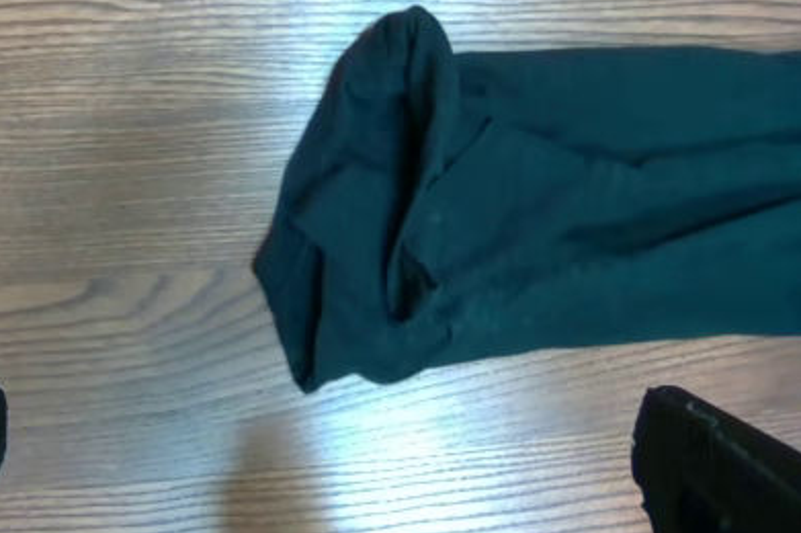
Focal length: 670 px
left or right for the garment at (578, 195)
right
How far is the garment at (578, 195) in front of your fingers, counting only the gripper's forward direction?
approximately 263 millimeters
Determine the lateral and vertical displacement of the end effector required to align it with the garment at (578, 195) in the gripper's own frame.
145 millimeters to the right; 105 millimeters down
